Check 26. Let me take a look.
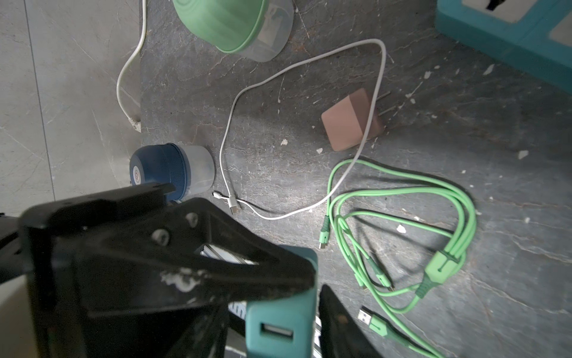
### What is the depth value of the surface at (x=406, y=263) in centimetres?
19.9 cm

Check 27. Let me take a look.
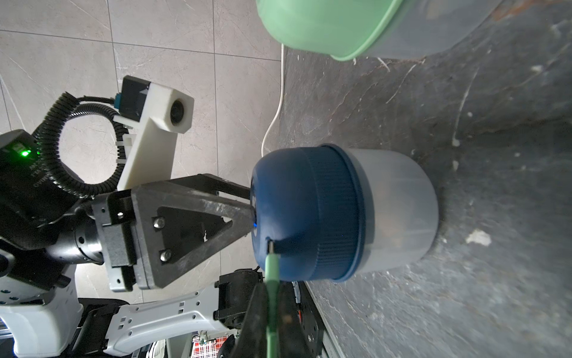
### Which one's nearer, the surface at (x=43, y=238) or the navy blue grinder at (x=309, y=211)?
The navy blue grinder at (x=309, y=211)

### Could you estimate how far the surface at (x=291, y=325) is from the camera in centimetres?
6.7 cm

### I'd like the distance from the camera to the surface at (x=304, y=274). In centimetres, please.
11.5 cm

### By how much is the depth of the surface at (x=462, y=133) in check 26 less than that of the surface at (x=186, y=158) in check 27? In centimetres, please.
44.2 cm

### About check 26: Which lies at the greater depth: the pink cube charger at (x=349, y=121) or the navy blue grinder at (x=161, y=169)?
The navy blue grinder

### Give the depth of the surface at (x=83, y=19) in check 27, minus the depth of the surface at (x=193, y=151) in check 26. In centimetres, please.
13.8 cm

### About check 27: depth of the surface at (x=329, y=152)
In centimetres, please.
12.8 cm

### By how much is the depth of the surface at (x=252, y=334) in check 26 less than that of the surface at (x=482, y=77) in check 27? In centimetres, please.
2.0 cm

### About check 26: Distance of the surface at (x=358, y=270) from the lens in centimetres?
22.0 cm

